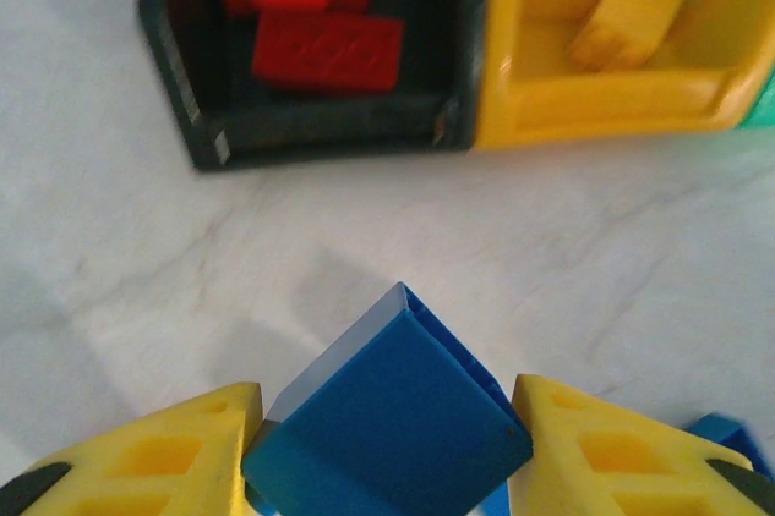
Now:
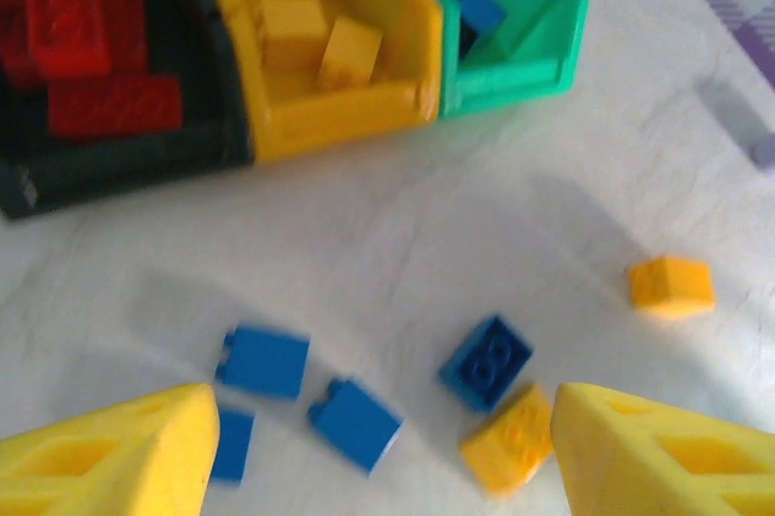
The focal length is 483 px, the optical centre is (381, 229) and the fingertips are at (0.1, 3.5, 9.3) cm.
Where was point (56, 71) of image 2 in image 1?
[270, 0]
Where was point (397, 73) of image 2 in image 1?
[690, 50]
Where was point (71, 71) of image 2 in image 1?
[286, 2]
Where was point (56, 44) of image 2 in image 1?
out of view
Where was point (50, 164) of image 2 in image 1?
[246, 120]
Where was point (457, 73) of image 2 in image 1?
out of view
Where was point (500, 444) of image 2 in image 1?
out of view
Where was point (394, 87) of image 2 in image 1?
[689, 75]
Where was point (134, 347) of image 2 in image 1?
[296, 329]
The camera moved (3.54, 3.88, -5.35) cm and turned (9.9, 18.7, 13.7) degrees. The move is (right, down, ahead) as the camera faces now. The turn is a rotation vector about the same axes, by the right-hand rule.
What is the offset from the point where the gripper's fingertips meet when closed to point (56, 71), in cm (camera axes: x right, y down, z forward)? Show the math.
In image 1: (270, 0)
Lens distortion: small
Without the rotation = (270, 0) rotated by (-9.9, -18.7, -13.7) degrees = (49, 123)
Disparity in y = 123 - 71 = 52 px
Pixels from centre = 123 - 229 = -106 px
Depth = (focal length · move down - pixels from centre · move ahead) / disparity = (483 · 3.88 - (-106) · (-5.35)) / 52 = (1874.04 - 567.1) / 52 = 1306.94 / 52 = 25.1 cm
Right of the camera ≈ -17.1 cm
Down from the camera ≈ -8.3 cm
Offset = (right, down, depth) - fingertips = (-17.1, -8.3, 25.1) - (0.1, 3.5, 9.3) = (-17.2, -11.8, 15.8) cm
Is that point where the fingertips would close? no
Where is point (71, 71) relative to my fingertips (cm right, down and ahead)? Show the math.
In image 1: (286, 2)
Lens distortion: small
Without the rotation = (286, 2) rotated by (-9.9, -18.7, -13.7) degrees = (69, 123)
Disparity in y = 123 - 71 = 52 px
Pixels from centre = 123 - 229 = -106 px
Depth = (focal length · move down - pixels from centre · move ahead) / disparity = (483 · 3.88 - (-106) · (-5.35)) / 52 = (1874.04 - 567.1) / 52 = 1306.94 / 52 = 25.1 cm
Right of the camera ≈ -16.4 cm
Down from the camera ≈ -8.3 cm
Offset = (right, down, depth) - fingertips = (-16.4, -8.3, 25.1) - (0.1, 3.5, 9.3) = (-16.5, -11.8, 15.8) cm
Is that point where the fingertips would close? no
